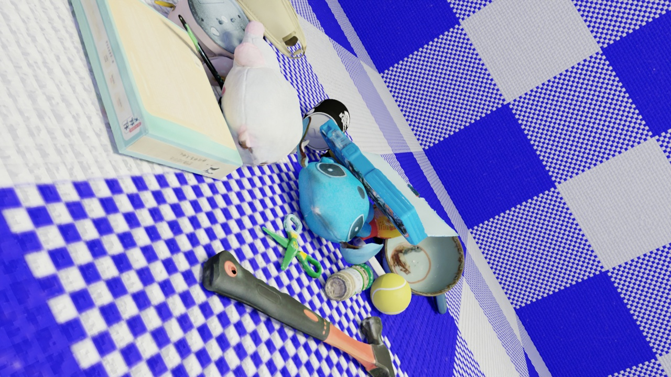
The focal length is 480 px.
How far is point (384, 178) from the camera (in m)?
0.766
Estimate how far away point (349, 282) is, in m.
0.656
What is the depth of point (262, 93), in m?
0.552
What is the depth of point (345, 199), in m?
0.679
